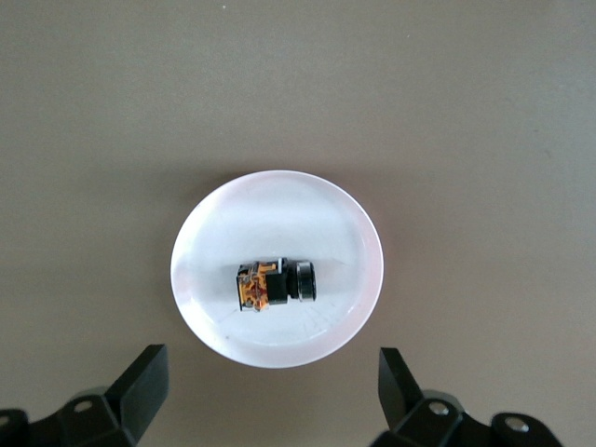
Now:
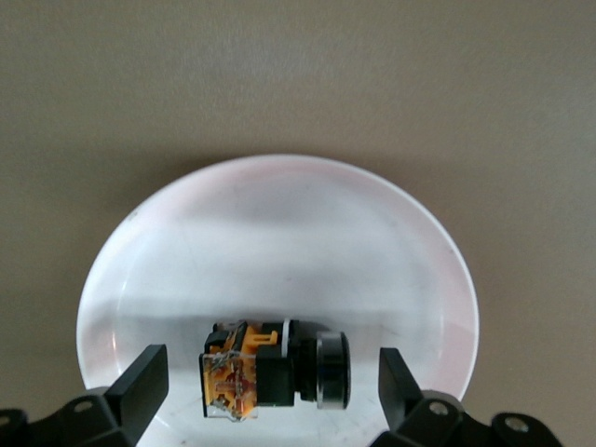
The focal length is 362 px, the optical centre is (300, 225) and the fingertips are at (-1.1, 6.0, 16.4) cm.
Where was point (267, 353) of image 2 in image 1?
[271, 272]
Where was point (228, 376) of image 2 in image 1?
[252, 287]
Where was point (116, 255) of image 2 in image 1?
[186, 232]
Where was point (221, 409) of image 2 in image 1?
[249, 307]
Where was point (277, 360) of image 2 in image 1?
[277, 275]
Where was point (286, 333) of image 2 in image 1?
[280, 263]
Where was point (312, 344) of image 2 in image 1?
[294, 268]
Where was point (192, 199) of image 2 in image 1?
[224, 198]
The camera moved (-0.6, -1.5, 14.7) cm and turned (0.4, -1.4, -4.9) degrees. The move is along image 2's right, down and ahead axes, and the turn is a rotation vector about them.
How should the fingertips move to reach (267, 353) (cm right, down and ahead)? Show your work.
Match in image 1: (271, 272)
Lens distortion: small
With the camera's turn undone = (271, 272) rotated by (-0.4, 1.4, 4.9) degrees = (276, 272)
Parallax in y = 272 - 353 = -81 px
Pixels from centre = 272 - 225 = 47 px
Depth = (focal length × move down - pixels from centre × move ahead) / parallax = (362 × (-1.5) - 47 × 14.7) / (-81) = (-543 - 690.9) / (-81) = -1233.9 / (-81) = 15.2 cm
Right of the camera = (x - centre x) × depth / focal length = (267 - 300) × 15.2 / 362 = -1.4 cm
Down from the camera = (y - centre y) × depth / focal length = (353 - 225) × 15.2 / 362 = 5.4 cm
Offset = (right, down, depth) - fingertips = (-1.4, 5.4, 15.2) - (-1.1, 6.0, 16.4) = (-0.3, -0.6, -1.2) cm
Is that point where the fingertips would close? yes
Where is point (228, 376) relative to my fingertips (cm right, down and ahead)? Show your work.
Match in image 1: (252, 287)
Lens distortion: small
With the camera's turn undone = (252, 287) rotated by (-0.4, 1.4, 4.9) degrees = (256, 285)
Parallax in y = 285 - 376 = -91 px
Pixels from centre = 285 - 225 = 60 px
Depth = (focal length × move down - pixels from centre × move ahead) / parallax = (362 × (-1.5) - 60 × 14.7) / (-91) = (-543 - 882) / (-91) = -1425 / (-91) = 15.7 cm
Right of the camera = (x - centre x) × depth / focal length = (228 - 300) × 15.7 / 362 = -3.1 cm
Down from the camera = (y - centre y) × depth / focal length = (376 - 225) × 15.7 / 362 = 6.5 cm
Offset = (right, down, depth) - fingertips = (-3.1, 6.5, 15.7) - (-1.1, 6.0, 16.4) = (-2.0, 0.5, -0.7) cm
Is that point where the fingertips would close? maybe
